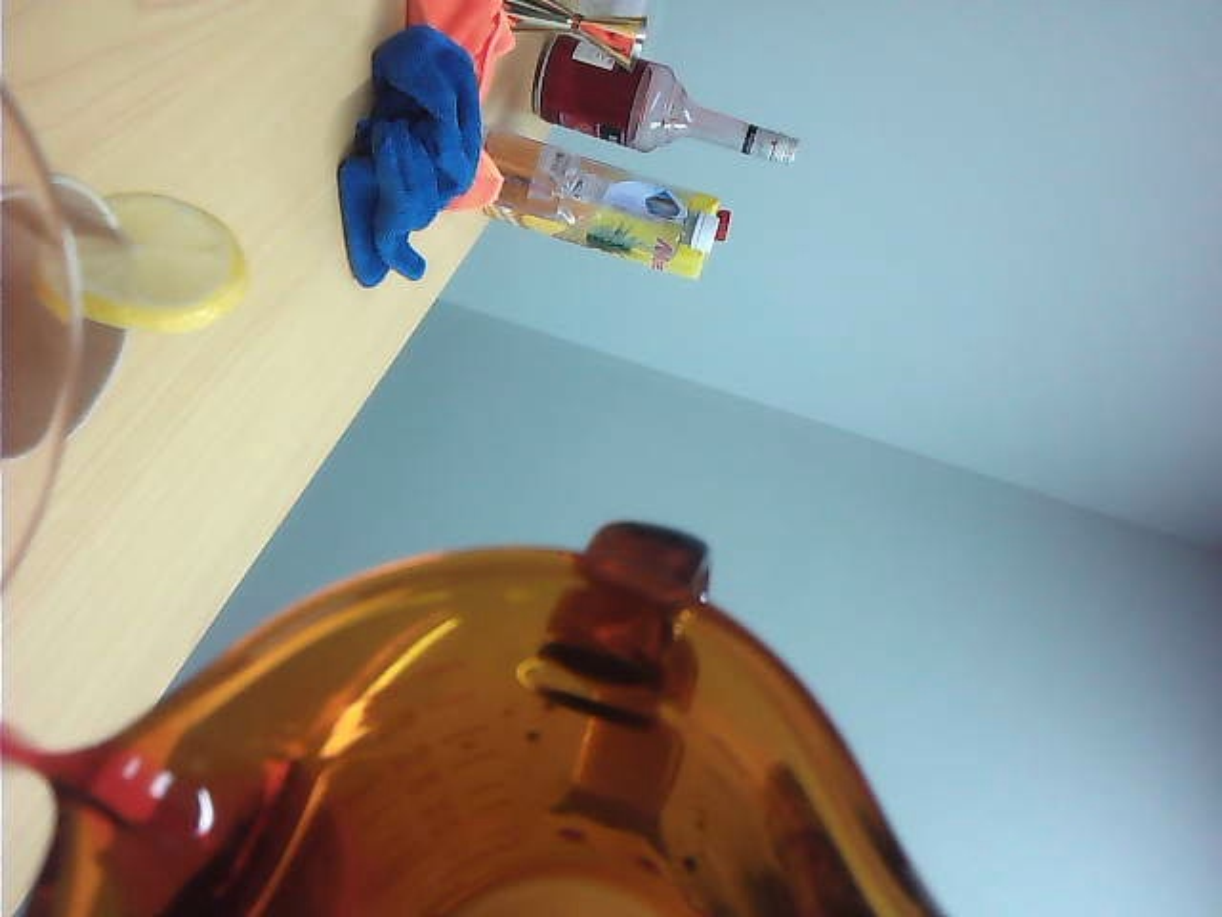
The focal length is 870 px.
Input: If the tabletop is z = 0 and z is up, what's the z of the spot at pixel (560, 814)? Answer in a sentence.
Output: It's 26.4 centimeters up.
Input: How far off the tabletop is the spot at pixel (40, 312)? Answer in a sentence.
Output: Its height is 8.1 centimeters.
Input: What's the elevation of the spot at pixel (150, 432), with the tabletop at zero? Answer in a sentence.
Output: Its height is 0.0 centimeters.
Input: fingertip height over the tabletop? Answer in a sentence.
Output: The tips are 26.1 centimeters up.
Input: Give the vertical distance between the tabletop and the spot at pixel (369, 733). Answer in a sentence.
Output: Its height is 24.5 centimeters.
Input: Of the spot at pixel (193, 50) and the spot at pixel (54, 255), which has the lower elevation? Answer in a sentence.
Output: It's the spot at pixel (193, 50).
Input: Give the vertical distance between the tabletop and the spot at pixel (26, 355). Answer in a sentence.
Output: It's 7.8 centimeters up.
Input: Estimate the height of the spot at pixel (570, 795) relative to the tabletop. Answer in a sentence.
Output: Its height is 26.4 centimeters.
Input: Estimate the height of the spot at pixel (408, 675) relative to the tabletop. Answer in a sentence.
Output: Its height is 24.7 centimeters.
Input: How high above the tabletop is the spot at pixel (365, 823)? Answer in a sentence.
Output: It's 24.6 centimeters up.
